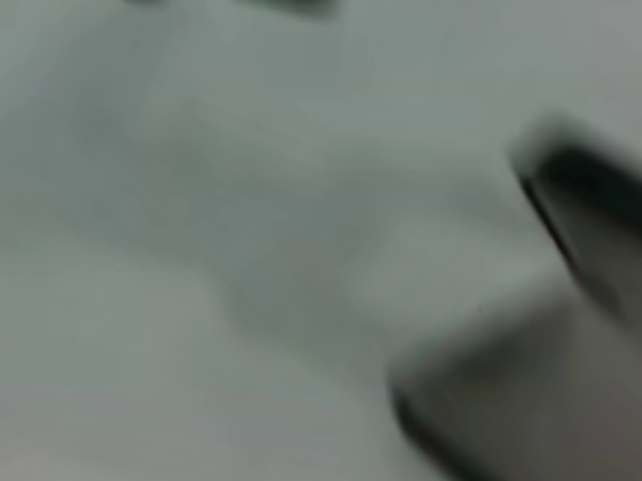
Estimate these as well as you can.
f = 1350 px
### In three-dimensional space, how far apart are the spot at [355, 154] and the spot at [248, 94] (inches)?
2.4 inches.

### Camera-to-spot at [259, 317] range (inches)?
16.5 inches.

### Is the spot at [315, 72] more than 10 inches from where the picture was taken? True or false?
True.

### How far does the camera sit from the spot at [141, 214] (inches)?
18.1 inches.

### Looking at this photo, what's the depth of the spot at [248, 94] (inches)?
20.3 inches.

### How far off is the spot at [7, 177] from whoever took this picture (inches)?
18.9 inches.

